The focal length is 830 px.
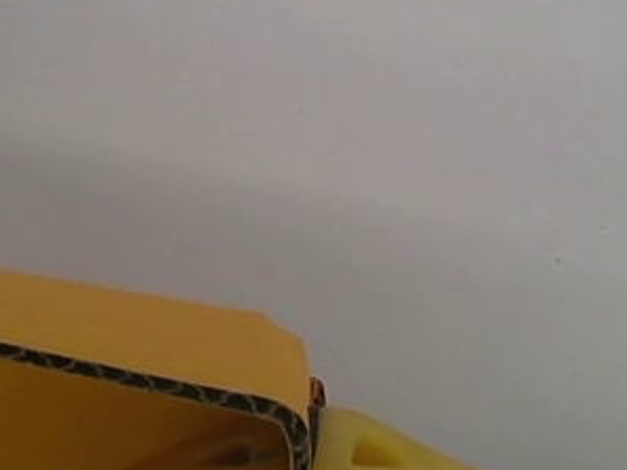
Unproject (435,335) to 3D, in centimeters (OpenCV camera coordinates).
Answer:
(3.2, 2.6, 22.3)

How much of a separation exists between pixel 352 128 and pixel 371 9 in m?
0.049

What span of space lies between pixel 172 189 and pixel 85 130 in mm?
32

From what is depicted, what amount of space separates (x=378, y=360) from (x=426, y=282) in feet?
0.089

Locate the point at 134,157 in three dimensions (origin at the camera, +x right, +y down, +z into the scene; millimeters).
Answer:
(-51, -22, 233)

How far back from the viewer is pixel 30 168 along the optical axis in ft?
0.742

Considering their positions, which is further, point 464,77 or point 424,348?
point 464,77

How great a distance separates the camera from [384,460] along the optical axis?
0.085m

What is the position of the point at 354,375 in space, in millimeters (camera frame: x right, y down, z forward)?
(10, 35, 215)

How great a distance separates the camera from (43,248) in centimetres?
21.6

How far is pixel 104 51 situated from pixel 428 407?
0.140 m

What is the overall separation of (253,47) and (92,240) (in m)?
0.081

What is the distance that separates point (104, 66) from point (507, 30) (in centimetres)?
13.4

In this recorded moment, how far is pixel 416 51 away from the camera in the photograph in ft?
0.876

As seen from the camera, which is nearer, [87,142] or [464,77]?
[87,142]

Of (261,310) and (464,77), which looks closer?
(261,310)

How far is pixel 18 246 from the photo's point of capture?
21.5 centimetres

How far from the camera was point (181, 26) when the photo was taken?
0.257 meters

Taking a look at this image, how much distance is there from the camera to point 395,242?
0.234 m

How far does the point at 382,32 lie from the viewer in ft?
0.879

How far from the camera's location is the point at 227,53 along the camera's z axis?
10.03 inches
